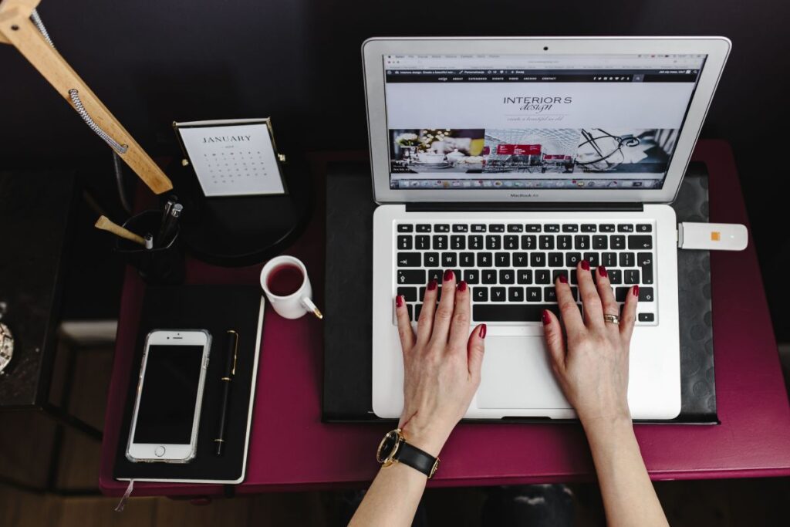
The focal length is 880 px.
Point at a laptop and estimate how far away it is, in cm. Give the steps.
Pixel: (532, 195)
Opposite edges: (482, 417), (567, 40)
Size in pixels = sqrt((567 - 482)^2 + (417 - 40)^2) = 386 px
True size: about 39.1 cm
Depth = focal length * true size / size in pixels = 880 * 39.1 / 386 = 89.1 cm
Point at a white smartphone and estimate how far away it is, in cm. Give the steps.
Pixel: (169, 396)
Opposite edges: (156, 461), (183, 329)
Size in pixels = sqrt((183 - 156)^2 + (461 - 329)^2) = 135 px
True size: about 13.9 cm
Depth = focal length * true size / size in pixels = 880 * 13.9 / 135 = 90.6 cm
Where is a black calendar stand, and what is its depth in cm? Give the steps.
Pixel: (242, 218)
Opposite edges: (181, 226), (310, 208)
Size in pixels = sqrt((310 - 181)^2 + (226 - 208)^2) = 130 px
True size: about 14.6 cm
Depth = focal length * true size / size in pixels = 880 * 14.6 / 130 = 98.8 cm
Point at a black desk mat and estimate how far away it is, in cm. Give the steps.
Pixel: (357, 321)
Opposite edges: (325, 292), (711, 311)
Size in pixels = sqrt((711 - 325)^2 + (311 - 292)^2) = 386 px
True size: about 40.5 cm
Depth = focal length * true size / size in pixels = 880 * 40.5 / 386 = 92.3 cm
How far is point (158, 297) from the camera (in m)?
0.96
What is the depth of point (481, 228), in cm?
92.7
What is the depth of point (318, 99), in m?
1.00
